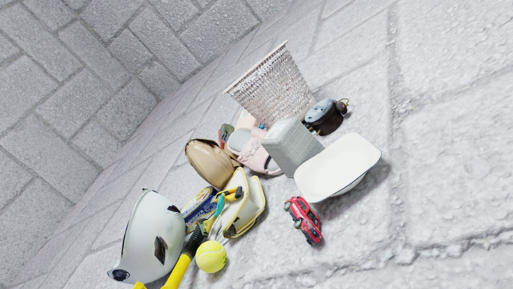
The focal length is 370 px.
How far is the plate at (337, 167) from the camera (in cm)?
71.3
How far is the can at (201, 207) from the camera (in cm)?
101.7
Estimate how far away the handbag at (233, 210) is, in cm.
87.4
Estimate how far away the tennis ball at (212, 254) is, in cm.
77.4
